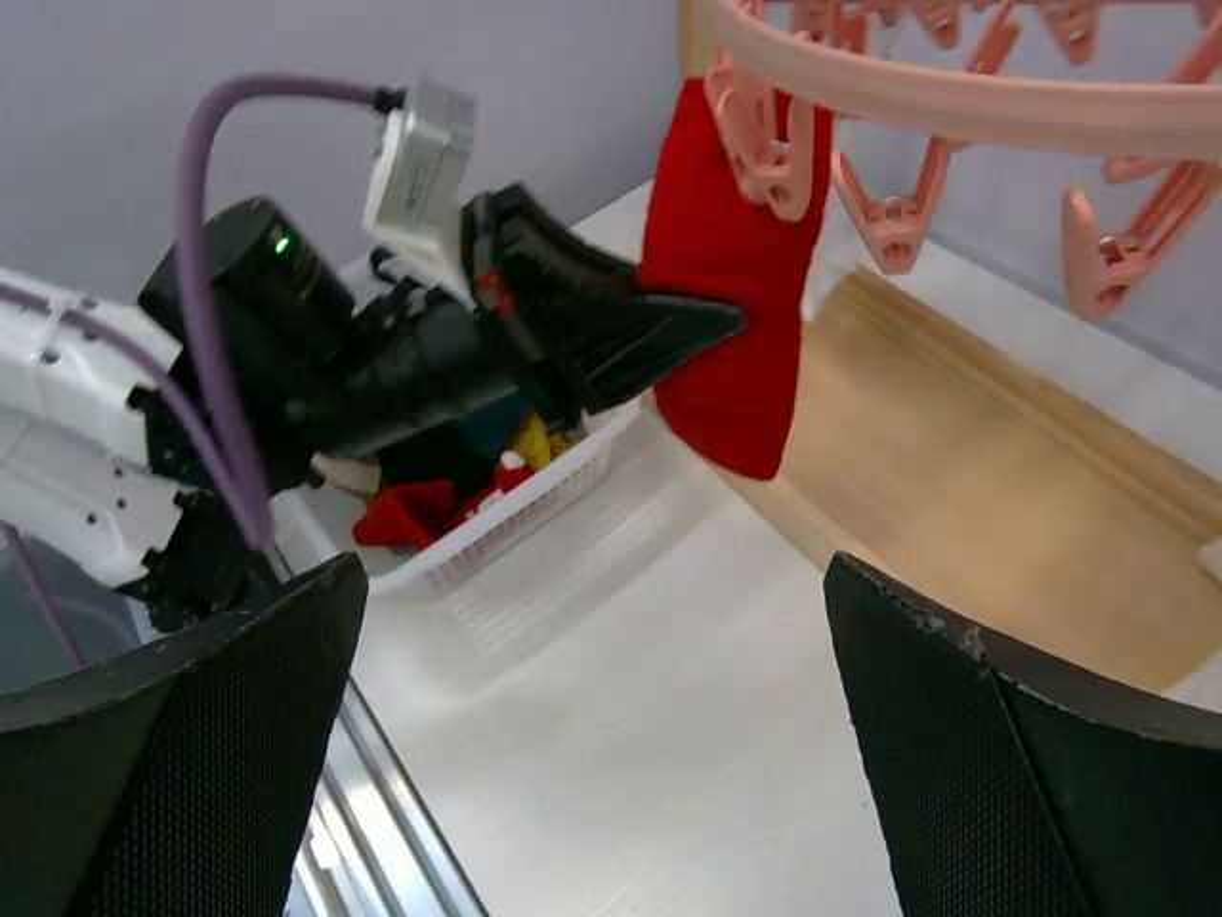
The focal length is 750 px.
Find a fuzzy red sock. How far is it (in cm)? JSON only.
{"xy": [718, 247], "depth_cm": 32.7}
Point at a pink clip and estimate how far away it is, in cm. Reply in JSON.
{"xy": [1104, 268], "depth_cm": 24.4}
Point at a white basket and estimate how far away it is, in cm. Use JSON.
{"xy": [316, 516], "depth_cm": 55.6}
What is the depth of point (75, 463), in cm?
44.5
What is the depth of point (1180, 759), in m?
0.059
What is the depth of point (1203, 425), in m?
0.608
